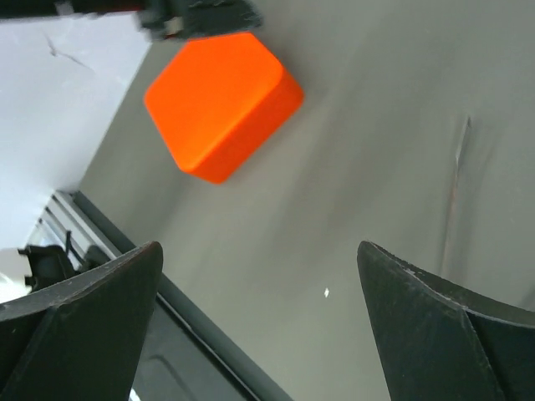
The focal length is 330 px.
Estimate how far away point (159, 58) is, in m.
0.62
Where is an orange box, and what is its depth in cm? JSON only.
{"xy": [223, 95], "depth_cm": 41.6}
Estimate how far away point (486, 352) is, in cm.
6.4
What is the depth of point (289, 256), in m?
0.39
